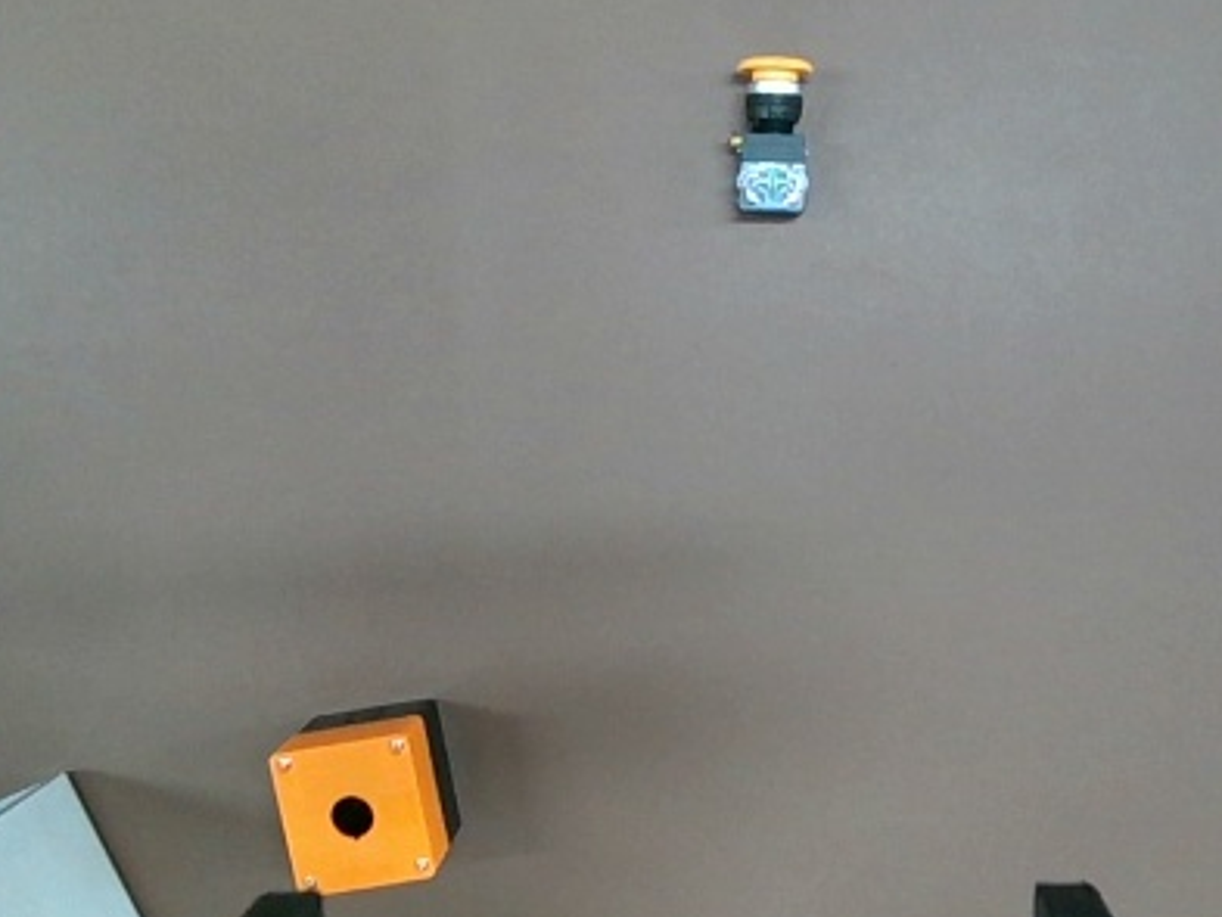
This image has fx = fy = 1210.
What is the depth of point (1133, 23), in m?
0.630
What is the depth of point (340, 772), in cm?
60.5
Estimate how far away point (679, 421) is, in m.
0.650
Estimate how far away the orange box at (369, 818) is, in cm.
63.6
